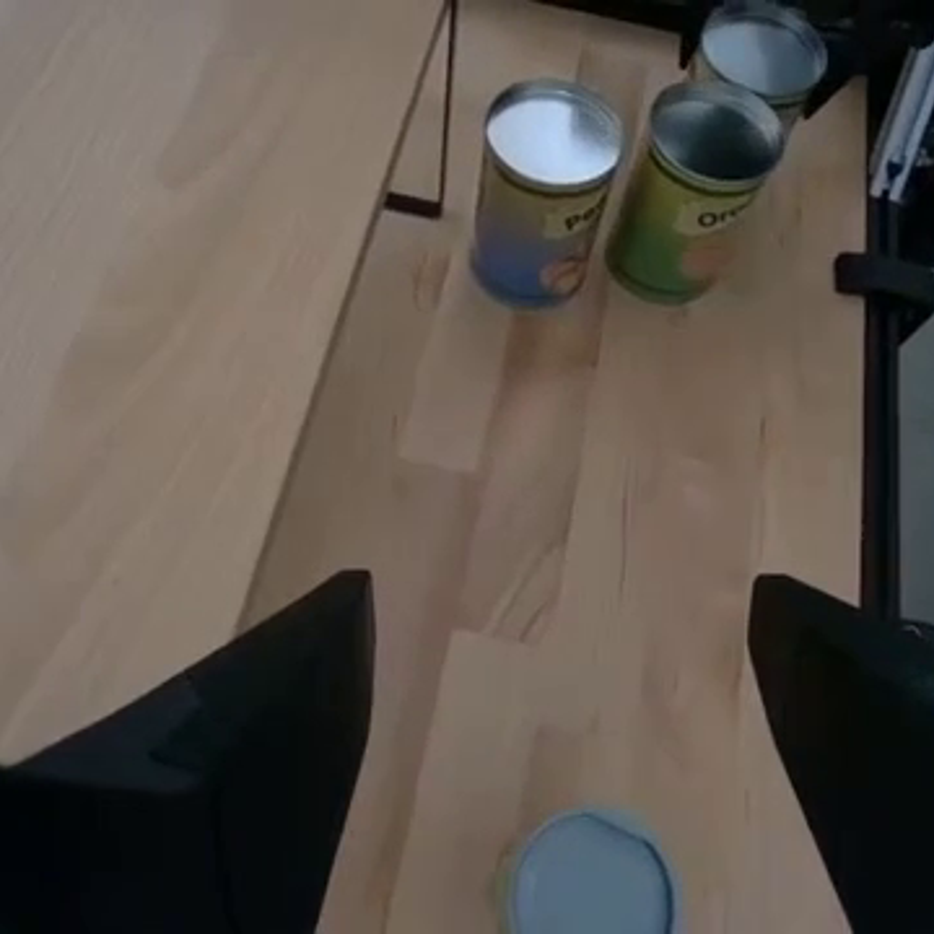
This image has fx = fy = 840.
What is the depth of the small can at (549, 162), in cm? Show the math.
True span ≈ 11.1 cm
Endpoints: (534, 304), (559, 82)
Span in the image = sqrt((559 - 534)^2 + (304 - 82)^2) = 223 px
Distance = focal length * true span / span in the image = 840 * 11.1 / 223 = 41.8 cm
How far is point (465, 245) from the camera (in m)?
0.483
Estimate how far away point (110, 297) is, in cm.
27.9
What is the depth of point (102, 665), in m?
0.233
